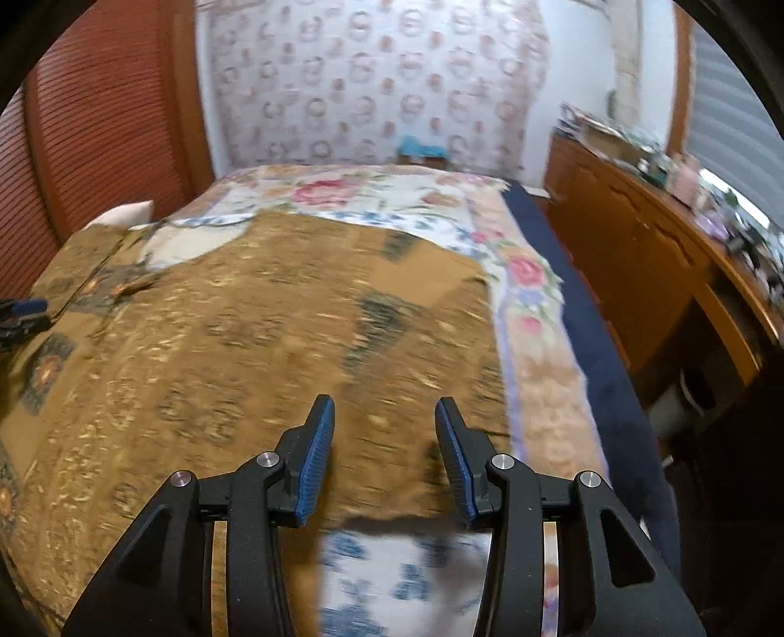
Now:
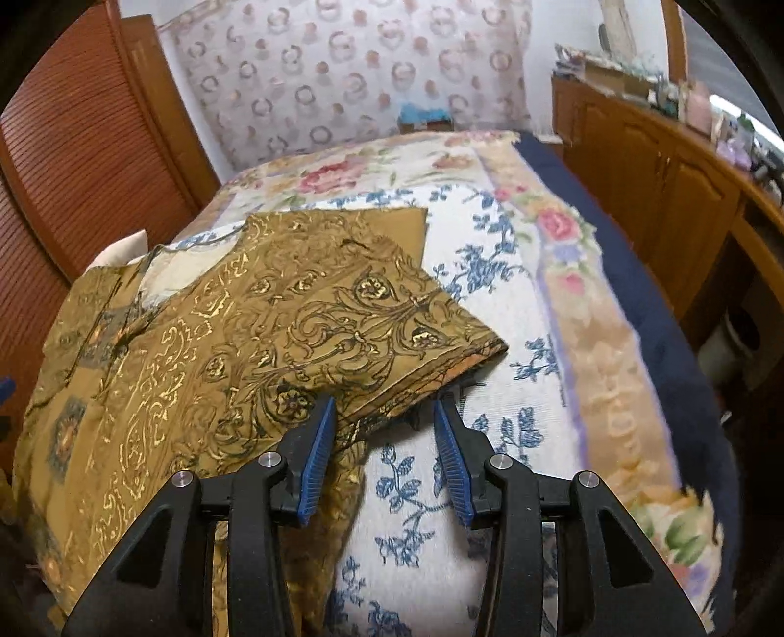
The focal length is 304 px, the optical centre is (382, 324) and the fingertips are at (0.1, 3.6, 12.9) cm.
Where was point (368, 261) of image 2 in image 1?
[361, 266]
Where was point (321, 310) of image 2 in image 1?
[320, 295]
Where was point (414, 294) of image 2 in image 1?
[395, 308]
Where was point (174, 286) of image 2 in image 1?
[182, 255]
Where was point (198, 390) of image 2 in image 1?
[199, 341]
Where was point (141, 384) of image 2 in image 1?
[140, 331]
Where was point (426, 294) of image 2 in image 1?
[405, 310]
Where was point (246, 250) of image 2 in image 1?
[254, 238]
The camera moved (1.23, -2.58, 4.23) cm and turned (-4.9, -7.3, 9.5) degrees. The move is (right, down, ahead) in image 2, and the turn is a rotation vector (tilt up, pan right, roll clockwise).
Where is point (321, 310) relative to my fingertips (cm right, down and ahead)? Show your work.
Match in image 1: (320, 295)
Lens distortion: small
Without the rotation = (320, 295) rotated by (4.9, 7.3, -9.5) degrees = (353, 277)
Shift in y = 277 - 310 = -33 px
Pixels from centre = 277 - 324 = -47 px
Depth = (focal length · move down - pixels from centre · move ahead) / shift = (304 · (-2.58) - (-47) · 4.23) / (-33) = (-784.32 - (-198.81)) / (-33) = -585.51 / (-33) = 17.7 cm
Right of the camera = (x - centre x) · depth / focal length = (321 - 382) · 17.7 / 304 = -3.6 cm
Down from the camera = (y - centre y) · depth / focal length = (310 - 324) · 17.7 / 304 = -0.8 cm
Offset = (right, down, depth) - fingertips = (-3.6, -0.8, 17.7) - (0.1, 3.6, 12.9) = (-3.7, -4.4, 4.8) cm
Would closing now pinch that exact spot? no
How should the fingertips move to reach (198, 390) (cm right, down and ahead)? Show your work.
Match in image 1: (199, 341)
Lens distortion: too large to triangulate
Depth ≈ 15.6 cm
Right of the camera ≈ -11.2 cm
Down from the camera ≈ 4.0 cm
Offset = (right, down, depth) - fingertips = (-11.2, 4.0, 15.6) - (0.1, 3.6, 12.9) = (-11.3, 0.4, 2.7) cm
Would closing now pinch that exact spot? no
